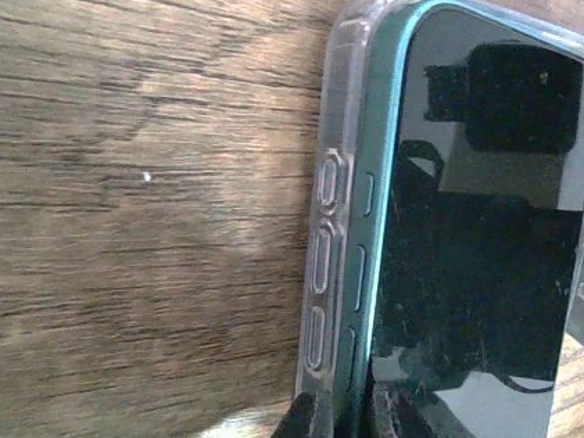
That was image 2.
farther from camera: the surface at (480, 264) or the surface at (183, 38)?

the surface at (480, 264)

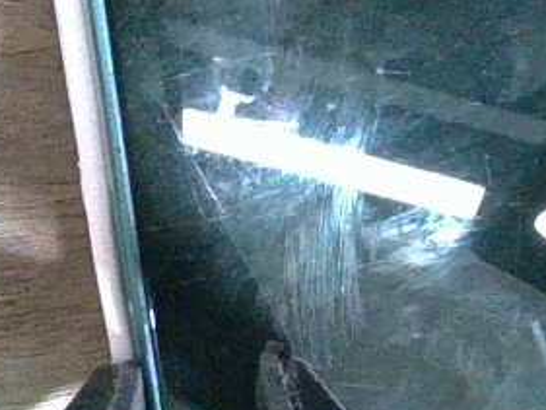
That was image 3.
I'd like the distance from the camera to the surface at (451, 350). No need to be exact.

114 millimeters

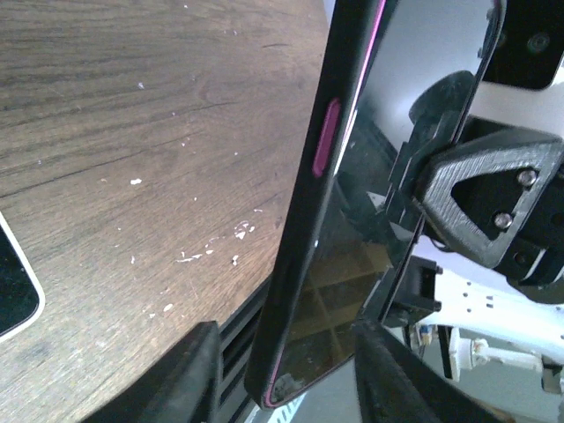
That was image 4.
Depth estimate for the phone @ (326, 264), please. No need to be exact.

102 millimeters

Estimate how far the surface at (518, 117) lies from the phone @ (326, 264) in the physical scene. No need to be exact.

149 millimeters

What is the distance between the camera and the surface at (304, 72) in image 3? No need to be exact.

81 millimeters

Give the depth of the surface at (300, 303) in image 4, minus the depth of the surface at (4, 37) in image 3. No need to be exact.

21 millimeters

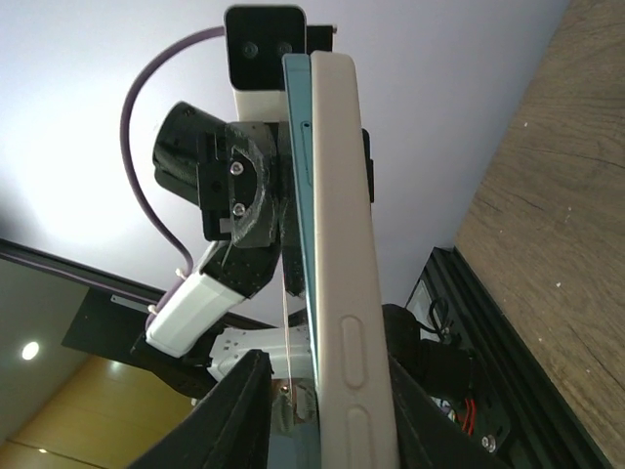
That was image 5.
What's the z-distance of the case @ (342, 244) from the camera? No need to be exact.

87 millimeters

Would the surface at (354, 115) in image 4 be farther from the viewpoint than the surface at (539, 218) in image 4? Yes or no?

no

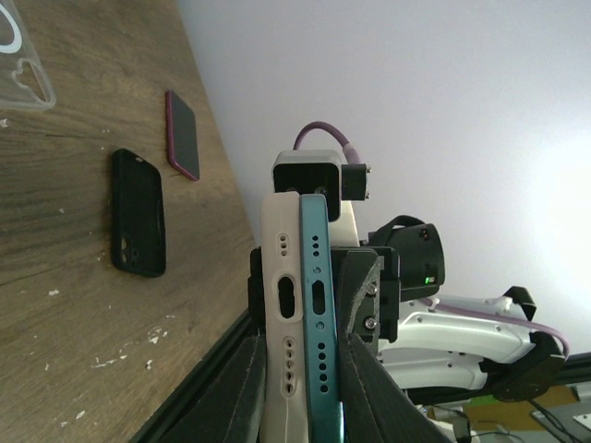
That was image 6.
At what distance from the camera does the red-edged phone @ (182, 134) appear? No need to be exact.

581 millimeters

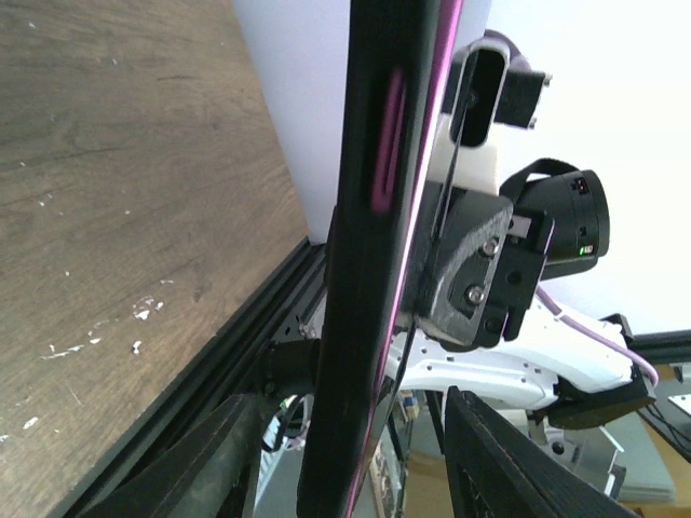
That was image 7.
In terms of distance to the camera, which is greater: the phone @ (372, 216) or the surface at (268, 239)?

the surface at (268, 239)

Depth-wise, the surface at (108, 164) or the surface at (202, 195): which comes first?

the surface at (108, 164)

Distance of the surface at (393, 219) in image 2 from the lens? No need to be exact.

89 millimeters

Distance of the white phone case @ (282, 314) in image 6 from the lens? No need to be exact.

97 millimeters

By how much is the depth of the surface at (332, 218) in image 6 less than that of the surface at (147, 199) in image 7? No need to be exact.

140 millimeters

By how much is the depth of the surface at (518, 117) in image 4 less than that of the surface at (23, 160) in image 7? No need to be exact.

100 millimeters

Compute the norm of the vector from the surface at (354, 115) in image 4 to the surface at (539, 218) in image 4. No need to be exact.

135 millimeters

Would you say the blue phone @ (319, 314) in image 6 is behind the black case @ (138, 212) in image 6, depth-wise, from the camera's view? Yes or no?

no

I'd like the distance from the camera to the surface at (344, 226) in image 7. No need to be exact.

67 millimeters

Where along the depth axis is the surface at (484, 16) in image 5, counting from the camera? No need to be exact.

568 millimeters

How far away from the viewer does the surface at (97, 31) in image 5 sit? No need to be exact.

575 millimeters

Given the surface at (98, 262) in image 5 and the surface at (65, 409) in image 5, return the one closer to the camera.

the surface at (98, 262) in image 5

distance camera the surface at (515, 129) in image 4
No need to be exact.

153 millimeters

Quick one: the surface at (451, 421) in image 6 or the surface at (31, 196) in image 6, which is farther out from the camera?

the surface at (451, 421) in image 6

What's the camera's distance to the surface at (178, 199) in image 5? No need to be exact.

707 millimeters

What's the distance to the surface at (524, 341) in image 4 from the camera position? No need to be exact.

401 millimeters

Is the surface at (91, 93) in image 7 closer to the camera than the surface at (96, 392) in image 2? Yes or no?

no

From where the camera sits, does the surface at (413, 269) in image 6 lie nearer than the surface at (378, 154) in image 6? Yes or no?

yes

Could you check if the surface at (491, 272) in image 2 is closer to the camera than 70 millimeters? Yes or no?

no

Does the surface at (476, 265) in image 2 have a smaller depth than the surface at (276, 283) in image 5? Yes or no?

yes

